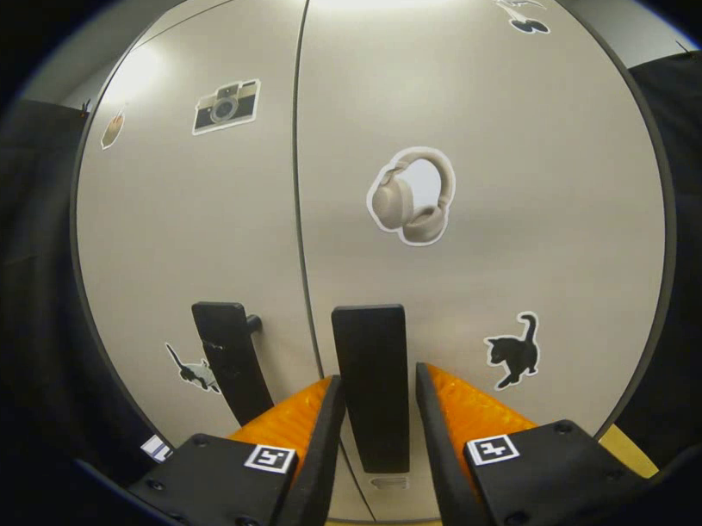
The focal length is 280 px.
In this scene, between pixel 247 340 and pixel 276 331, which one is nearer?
pixel 247 340

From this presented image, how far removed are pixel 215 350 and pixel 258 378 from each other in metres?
0.027

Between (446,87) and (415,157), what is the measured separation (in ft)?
0.190

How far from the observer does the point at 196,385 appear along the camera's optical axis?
7.13 inches

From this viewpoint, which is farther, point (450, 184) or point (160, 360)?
point (160, 360)

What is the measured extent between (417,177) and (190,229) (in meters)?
0.146

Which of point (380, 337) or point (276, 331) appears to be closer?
point (380, 337)

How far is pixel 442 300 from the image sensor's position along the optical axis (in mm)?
145

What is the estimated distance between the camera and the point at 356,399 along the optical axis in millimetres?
127

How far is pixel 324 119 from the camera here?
5.44 inches

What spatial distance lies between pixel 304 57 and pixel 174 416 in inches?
14.11

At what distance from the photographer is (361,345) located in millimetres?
120

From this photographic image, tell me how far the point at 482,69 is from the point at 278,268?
0.627 feet

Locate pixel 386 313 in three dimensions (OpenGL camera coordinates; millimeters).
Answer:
(15, -25, -115)

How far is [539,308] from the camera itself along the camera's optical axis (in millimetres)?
137

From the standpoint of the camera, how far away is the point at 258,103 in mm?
142

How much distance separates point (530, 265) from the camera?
0.134 m

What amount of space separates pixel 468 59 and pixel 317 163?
0.416 ft

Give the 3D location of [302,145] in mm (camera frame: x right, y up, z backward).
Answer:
(-29, 75, -142)

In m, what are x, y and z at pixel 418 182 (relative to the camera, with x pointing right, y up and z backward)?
(0.035, 0.048, -0.137)

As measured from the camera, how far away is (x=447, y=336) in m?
0.148
